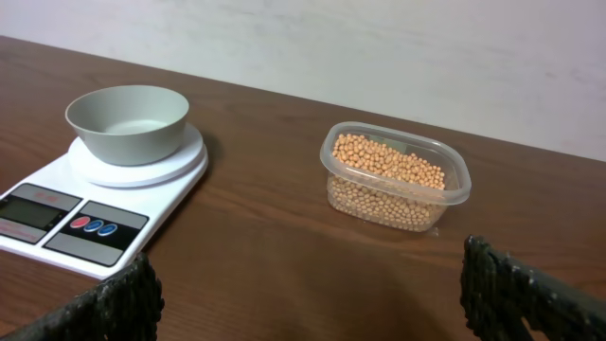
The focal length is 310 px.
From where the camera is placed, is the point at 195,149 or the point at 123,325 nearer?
the point at 123,325

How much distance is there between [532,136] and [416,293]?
1.545 ft

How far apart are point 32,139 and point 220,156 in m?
0.245

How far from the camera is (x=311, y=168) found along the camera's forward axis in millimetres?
431

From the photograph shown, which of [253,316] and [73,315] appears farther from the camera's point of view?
[253,316]

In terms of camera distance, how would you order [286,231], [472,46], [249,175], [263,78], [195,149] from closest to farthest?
1. [286,231]
2. [195,149]
3. [249,175]
4. [472,46]
5. [263,78]

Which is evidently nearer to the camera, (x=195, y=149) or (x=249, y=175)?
(x=195, y=149)

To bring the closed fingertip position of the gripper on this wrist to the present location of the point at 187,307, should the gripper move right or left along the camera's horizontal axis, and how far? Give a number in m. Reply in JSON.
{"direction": "left", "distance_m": 0.092}

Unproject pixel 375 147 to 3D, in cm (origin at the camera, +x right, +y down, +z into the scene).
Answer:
(9.3, -2.6, 37.6)

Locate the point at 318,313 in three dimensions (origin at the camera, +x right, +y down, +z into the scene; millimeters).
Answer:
(16, 123, 260)

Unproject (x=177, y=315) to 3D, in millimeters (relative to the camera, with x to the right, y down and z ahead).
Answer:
(-97, 117, 243)

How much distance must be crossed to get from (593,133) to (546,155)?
8.6cm

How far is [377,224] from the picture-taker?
354 millimetres

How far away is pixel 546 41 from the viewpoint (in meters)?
0.489

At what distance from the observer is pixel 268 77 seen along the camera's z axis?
619mm

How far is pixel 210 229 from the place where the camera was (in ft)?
1.045

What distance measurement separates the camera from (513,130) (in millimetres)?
574

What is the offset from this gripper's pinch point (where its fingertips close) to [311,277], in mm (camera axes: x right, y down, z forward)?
(12, 67, 193)

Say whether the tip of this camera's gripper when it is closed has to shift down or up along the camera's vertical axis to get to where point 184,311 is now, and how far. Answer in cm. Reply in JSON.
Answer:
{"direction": "down", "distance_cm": 8.0}

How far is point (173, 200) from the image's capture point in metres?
0.316

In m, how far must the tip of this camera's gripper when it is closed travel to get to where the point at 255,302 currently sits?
0.187

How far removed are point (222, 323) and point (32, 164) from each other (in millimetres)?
313

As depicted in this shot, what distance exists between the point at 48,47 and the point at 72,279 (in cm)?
66.8

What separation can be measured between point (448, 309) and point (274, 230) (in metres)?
0.182

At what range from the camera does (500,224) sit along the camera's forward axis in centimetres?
38.4

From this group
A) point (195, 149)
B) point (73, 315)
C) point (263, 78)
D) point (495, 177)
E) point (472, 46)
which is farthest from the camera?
point (263, 78)

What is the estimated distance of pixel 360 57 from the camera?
0.561m
